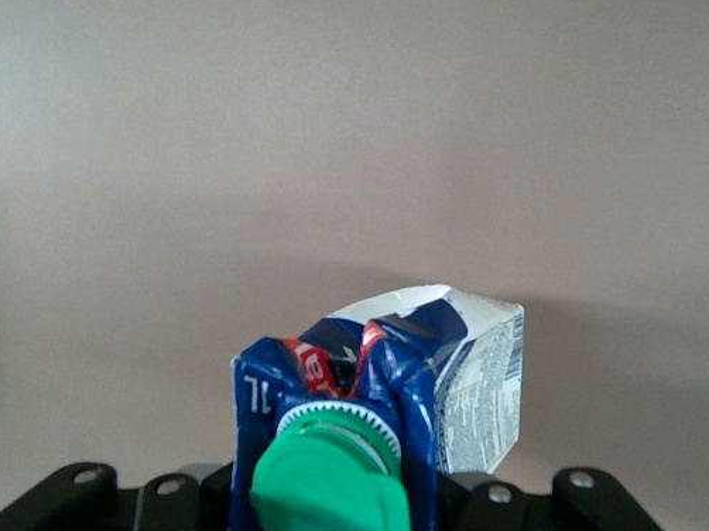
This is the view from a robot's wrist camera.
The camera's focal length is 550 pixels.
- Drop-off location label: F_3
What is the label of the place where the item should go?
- F_3
- The carton located at (466, 370) closer than the surface at (370, 517)?
- nope
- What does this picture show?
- It shows a crumpled-topped blue and white carton with a green cap between the black parts of a gripper, against a plain pale surface.
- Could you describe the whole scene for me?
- A blue and white drink carton with a green screw cap lies on a plain beige-grey surface, its cap facing the camera. Black gripper parts with metal screws show along the bottom edge on both sides of it. The carton casts a soft shadow on the surface.
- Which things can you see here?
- A capped carton, black gripper parts, a plain surface
